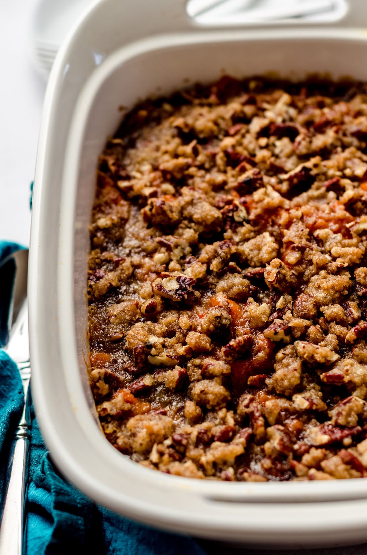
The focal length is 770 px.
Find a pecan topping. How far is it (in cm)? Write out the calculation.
Position in the image: (173, 287)
Opposite edges: (152, 286), (193, 286)
Span in pixels = 193 - 152 = 41 px
Real span ≈ 1.7 cm
Depth = focal length × real span / span in pixels = 770 × 1.7 / 41 = 31.9 cm
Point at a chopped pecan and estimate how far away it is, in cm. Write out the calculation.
Position in the image: (330, 434)
Opposite edges: (305, 437), (361, 431)
Span in pixels = √((361 - 305)² + (437 - 431)²) = 56 px
Real span ≈ 2.1 cm
Depth = focal length × real span / span in pixels = 770 × 2.1 / 56 = 28.9 cm
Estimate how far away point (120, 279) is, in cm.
32.7
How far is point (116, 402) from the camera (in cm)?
29.4
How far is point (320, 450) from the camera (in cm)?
27.7
